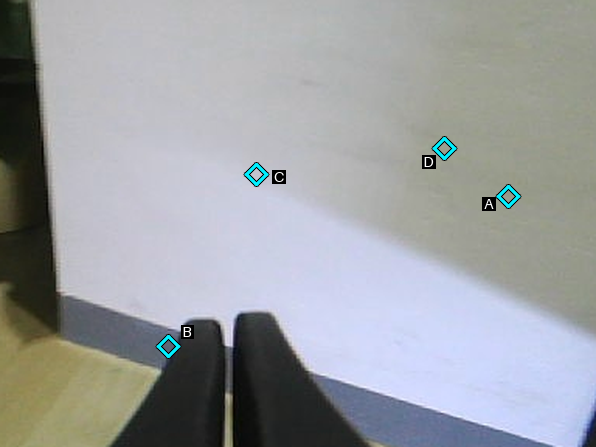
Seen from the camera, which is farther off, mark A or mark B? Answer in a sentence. It would be mark B.
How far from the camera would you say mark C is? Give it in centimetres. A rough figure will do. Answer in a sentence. The camera is 115 centimetres from mark C.
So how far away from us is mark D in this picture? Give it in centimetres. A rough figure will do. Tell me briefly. 104 centimetres, roughly.
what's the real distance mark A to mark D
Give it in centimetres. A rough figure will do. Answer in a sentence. The distance is about 10 centimetres.
